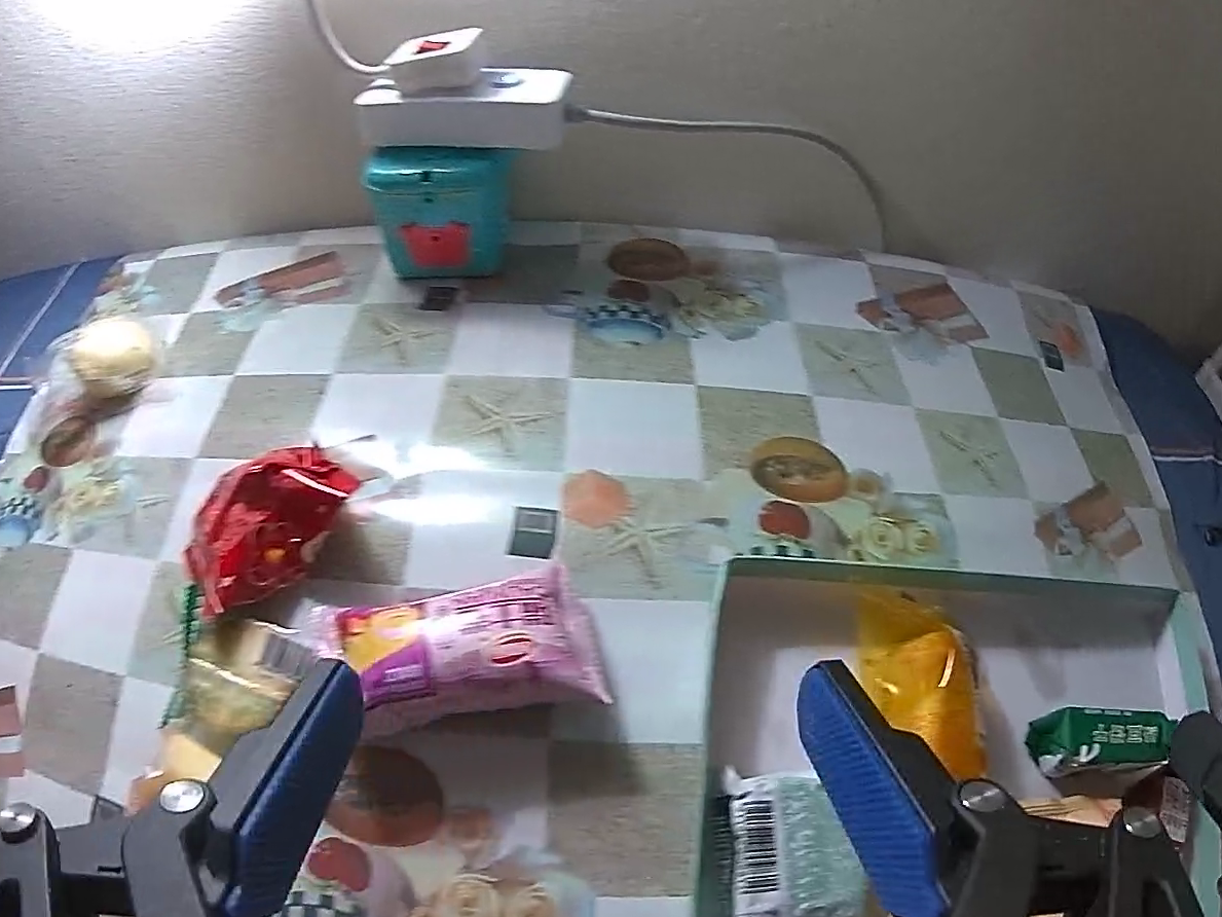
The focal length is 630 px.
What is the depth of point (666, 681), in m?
0.241
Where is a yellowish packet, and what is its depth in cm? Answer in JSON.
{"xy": [241, 688], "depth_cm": 21.3}
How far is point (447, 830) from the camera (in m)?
0.208
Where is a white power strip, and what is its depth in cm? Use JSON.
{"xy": [467, 107], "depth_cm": 27.6}
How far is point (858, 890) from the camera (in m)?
0.169
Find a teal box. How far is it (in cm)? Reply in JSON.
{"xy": [441, 215], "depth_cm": 32.2}
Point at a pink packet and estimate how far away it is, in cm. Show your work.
Position in the image: (477, 647)
Edge pixels: (441, 594), (464, 711)
Size in pixels = sqrt((464 - 441)^2 + (711 - 594)^2) = 119 px
Physical size ≈ 4.3 cm
Depth = focal length * physical size / size in pixels = 630 * 4.3 / 119 = 22.8 cm
